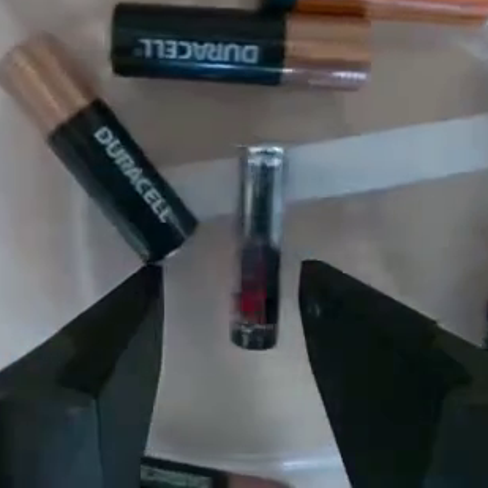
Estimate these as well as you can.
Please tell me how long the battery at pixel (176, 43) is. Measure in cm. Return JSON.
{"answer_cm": 5.1}
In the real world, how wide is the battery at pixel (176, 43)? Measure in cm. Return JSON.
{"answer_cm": 1.4}
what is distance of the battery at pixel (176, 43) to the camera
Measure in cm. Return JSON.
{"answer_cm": 10.0}
